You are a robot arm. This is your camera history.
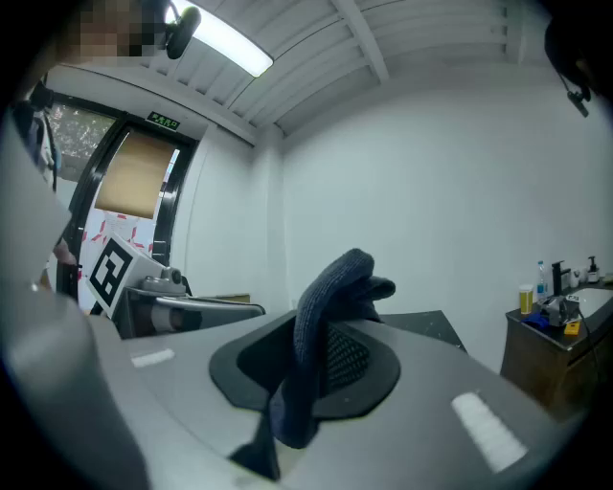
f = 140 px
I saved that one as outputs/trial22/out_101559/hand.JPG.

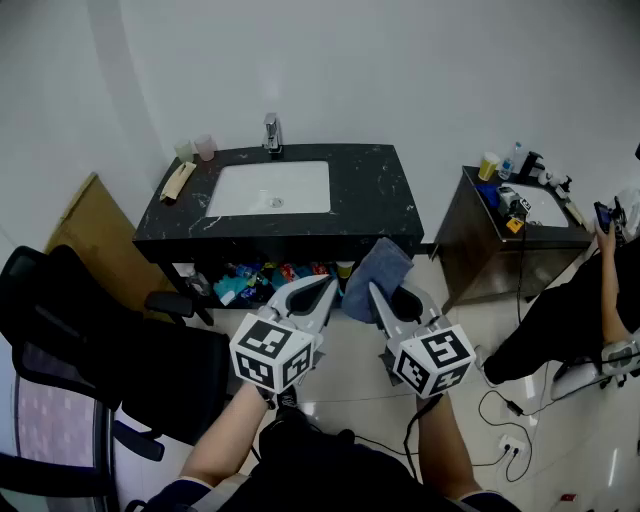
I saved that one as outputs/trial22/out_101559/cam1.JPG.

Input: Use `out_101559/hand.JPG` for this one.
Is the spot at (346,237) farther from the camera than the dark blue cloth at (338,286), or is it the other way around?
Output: spot at (346,237)
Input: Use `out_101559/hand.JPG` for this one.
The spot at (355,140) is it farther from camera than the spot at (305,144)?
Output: No
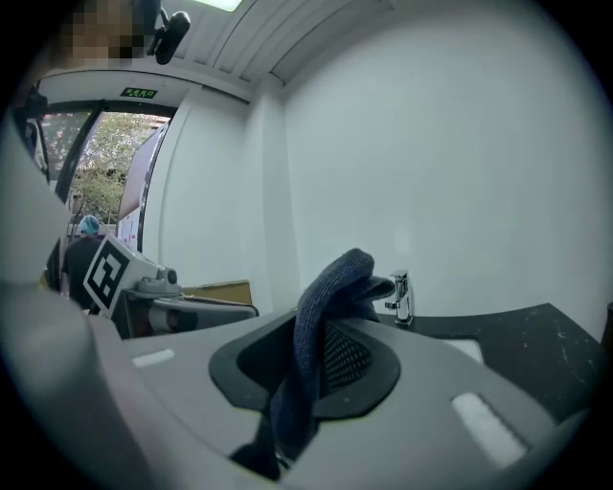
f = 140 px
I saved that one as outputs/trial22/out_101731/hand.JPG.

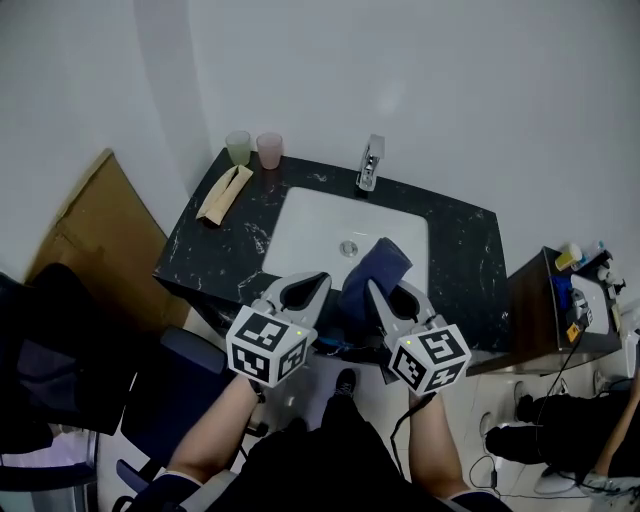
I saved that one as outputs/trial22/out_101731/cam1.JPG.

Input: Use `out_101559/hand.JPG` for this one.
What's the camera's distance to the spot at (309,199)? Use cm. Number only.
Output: 115.8
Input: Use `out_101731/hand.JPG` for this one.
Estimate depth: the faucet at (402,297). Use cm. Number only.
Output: 36.8
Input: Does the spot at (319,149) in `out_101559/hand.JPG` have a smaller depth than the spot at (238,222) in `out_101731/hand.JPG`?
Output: No
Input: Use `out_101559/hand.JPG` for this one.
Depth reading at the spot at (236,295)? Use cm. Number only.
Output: 104.5
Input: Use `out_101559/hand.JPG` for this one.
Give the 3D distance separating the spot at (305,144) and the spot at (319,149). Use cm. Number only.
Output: 22.5
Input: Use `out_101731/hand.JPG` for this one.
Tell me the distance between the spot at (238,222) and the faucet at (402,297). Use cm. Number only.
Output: 97.6
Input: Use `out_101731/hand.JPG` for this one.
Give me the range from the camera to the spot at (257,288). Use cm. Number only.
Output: 75.4
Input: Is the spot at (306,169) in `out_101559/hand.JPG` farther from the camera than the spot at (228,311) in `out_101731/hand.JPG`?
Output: Yes
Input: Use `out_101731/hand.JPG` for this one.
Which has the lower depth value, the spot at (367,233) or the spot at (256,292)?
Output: spot at (367,233)
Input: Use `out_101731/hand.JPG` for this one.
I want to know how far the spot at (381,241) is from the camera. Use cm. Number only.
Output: 50.2
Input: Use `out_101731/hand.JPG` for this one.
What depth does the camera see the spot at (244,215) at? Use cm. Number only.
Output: 87.0
